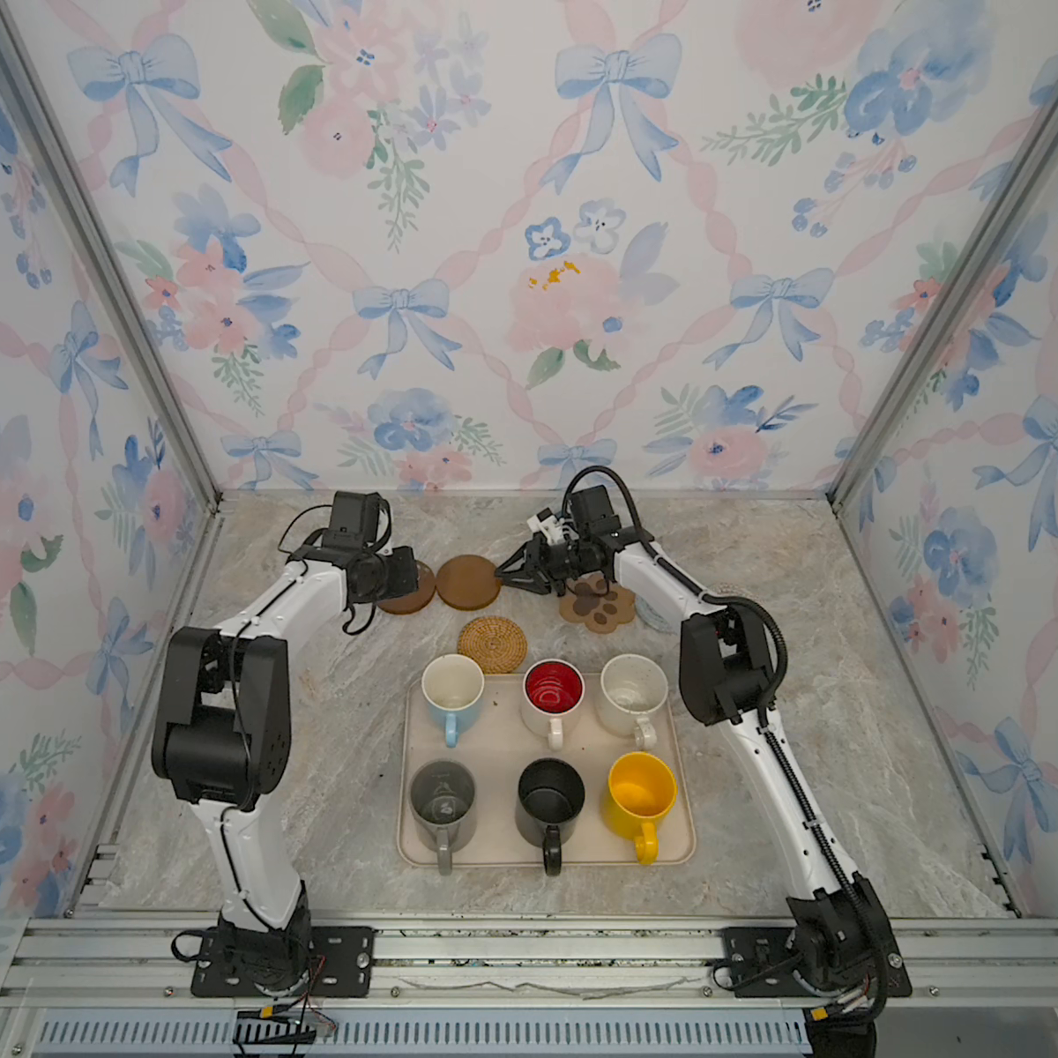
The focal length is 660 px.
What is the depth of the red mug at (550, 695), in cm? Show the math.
Physical span ~ 10.4 cm
Endpoints: (534, 730), (567, 660)
Apparent span = sqrt((567 - 534)**2 + (730 - 660)**2) = 77 px
Depth = focal length * physical span / apparent span = 660 * 10.4 / 77 = 89.1 cm
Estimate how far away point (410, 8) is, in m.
0.72
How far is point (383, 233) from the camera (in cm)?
89.9
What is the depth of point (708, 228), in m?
0.90
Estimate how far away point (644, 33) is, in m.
0.74
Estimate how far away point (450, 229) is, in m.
0.90
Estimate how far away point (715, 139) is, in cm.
82.2
